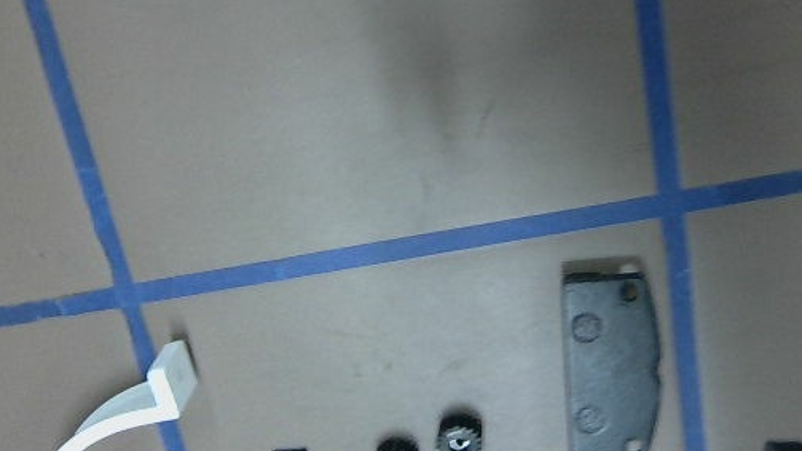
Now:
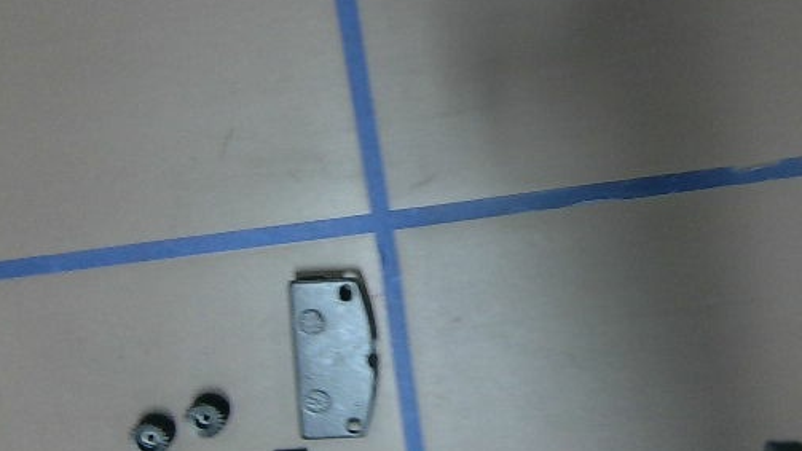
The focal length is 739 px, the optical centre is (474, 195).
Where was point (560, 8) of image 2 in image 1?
out of view
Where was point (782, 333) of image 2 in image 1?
out of view
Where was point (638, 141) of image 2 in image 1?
out of view
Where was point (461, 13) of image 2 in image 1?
out of view
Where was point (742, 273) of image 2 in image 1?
out of view
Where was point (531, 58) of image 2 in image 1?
out of view
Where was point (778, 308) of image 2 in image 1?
out of view
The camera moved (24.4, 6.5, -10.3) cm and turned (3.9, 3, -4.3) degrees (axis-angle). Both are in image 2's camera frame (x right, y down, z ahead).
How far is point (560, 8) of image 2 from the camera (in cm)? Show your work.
Match in image 1: out of view, so can't triangulate
Estimated depth ≈ 36.1 cm
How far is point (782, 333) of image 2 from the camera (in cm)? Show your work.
Match in image 1: out of view, so can't triangulate
Estimated depth ≈ 40.3 cm
